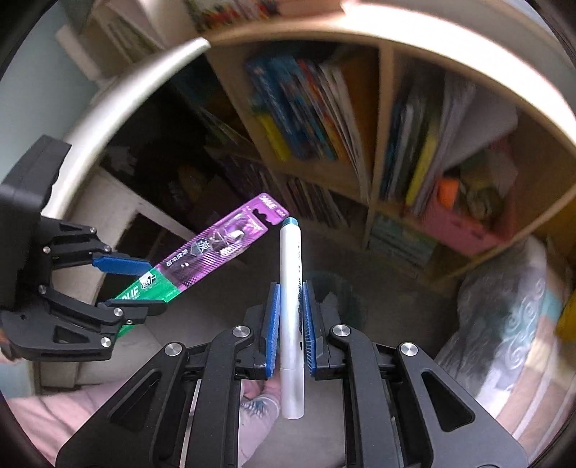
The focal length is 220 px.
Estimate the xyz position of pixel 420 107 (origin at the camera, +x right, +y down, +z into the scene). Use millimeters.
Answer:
(164, -161, 210)

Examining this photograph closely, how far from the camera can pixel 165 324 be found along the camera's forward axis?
0.819m

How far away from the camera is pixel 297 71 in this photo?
0.303 metres

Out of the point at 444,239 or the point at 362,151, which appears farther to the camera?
the point at 444,239

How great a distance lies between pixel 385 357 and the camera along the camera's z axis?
7.1 centimetres

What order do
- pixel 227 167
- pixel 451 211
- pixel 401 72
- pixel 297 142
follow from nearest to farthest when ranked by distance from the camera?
pixel 401 72 → pixel 451 211 → pixel 297 142 → pixel 227 167

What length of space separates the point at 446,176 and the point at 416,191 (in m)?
0.064

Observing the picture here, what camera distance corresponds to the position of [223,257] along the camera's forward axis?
0.176 metres

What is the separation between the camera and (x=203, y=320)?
2.615 feet

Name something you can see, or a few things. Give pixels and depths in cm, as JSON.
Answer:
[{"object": "pink box", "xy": [464, 227], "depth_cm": 29.1}, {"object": "dark round container", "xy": [342, 295], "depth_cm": 52.6}, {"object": "pack", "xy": [216, 248], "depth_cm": 17.8}, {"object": "white marker", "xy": [291, 274], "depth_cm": 12.6}, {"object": "wooden bookshelf", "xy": [374, 187], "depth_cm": 37.7}]

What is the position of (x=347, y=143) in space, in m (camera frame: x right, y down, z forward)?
(0.090, -0.142, 0.317)

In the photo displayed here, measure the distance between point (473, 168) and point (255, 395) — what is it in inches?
36.31

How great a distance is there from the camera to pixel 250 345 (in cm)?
7.9

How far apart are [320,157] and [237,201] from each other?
0.438 m

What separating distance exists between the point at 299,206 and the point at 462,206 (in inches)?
20.92

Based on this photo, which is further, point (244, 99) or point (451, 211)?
point (244, 99)

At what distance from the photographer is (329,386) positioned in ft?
2.037

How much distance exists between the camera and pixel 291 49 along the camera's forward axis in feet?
0.970
